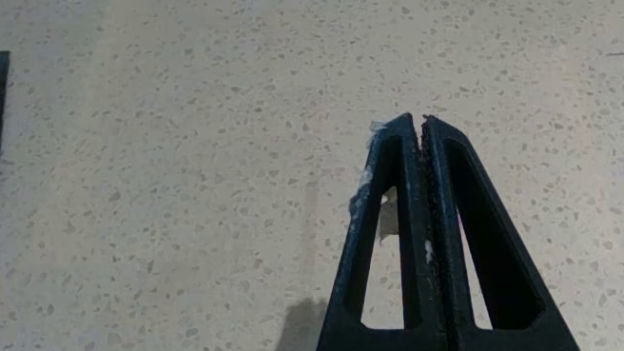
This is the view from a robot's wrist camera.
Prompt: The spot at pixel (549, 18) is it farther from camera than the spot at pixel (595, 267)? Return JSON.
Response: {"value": true}

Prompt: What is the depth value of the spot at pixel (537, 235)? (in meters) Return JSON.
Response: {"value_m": 0.251}

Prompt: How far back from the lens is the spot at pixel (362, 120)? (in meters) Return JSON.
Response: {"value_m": 0.290}

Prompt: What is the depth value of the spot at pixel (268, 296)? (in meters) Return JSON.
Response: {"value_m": 0.247}

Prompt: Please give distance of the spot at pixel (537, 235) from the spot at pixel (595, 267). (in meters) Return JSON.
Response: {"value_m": 0.026}

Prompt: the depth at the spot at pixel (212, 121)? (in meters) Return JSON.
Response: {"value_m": 0.297}

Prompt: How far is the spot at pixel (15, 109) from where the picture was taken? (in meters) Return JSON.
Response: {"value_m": 0.312}

